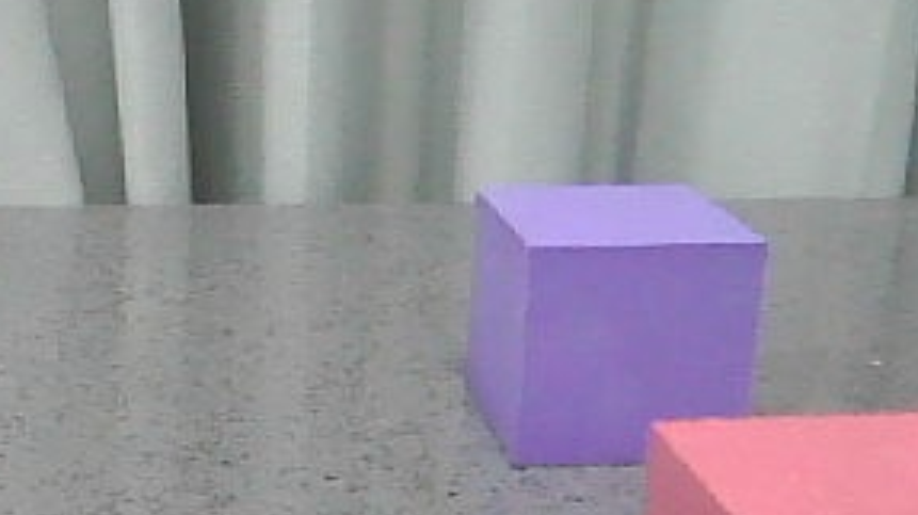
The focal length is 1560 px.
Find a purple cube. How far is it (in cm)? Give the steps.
Position in the image: (618, 292)
Endpoints: (471, 326), (756, 326)
Size in pixels = 756 - 471 = 285 px
Real size ≈ 7.8 cm
Depth = focal length · real size / size in pixels = 1560 · 7.8 / 285 = 42.7 cm
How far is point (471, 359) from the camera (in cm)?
45.0
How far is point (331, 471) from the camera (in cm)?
39.9
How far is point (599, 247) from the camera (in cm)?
38.5
